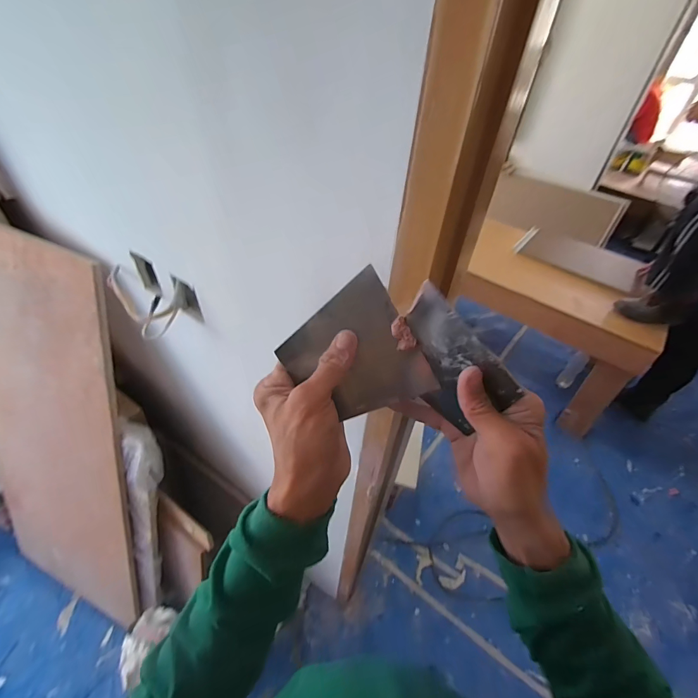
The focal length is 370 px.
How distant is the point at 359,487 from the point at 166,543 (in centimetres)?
77.0

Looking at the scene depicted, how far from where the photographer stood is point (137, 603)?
3.685 ft

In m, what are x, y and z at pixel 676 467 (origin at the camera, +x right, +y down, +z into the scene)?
(1.592, 0.576, 1.735)

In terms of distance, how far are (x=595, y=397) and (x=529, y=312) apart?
1.703 feet

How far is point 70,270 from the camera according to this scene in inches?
26.98

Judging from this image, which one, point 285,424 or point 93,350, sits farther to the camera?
point 93,350

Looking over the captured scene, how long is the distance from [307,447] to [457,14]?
265 millimetres

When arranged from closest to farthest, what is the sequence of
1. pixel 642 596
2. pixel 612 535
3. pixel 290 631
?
pixel 290 631
pixel 642 596
pixel 612 535

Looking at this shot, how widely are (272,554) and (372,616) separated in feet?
4.318

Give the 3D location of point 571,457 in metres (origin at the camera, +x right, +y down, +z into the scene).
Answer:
(1.139, 0.556, 1.845)

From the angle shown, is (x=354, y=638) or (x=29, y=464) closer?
(x=29, y=464)

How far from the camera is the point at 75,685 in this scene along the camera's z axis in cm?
113.7

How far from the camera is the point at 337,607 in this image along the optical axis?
130.4cm

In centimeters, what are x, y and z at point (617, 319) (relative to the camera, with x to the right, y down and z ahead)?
(111.2, -11.8, 149.1)

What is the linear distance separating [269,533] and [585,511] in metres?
1.829

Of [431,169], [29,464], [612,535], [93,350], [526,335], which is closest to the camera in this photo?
[431,169]

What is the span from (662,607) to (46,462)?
2121 mm

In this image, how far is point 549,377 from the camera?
220.8 centimetres

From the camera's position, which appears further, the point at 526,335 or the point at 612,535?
the point at 526,335

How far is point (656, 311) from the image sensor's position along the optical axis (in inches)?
57.11

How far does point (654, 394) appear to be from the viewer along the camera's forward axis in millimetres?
1828

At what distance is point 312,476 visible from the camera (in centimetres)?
25.7

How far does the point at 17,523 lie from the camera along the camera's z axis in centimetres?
128.0
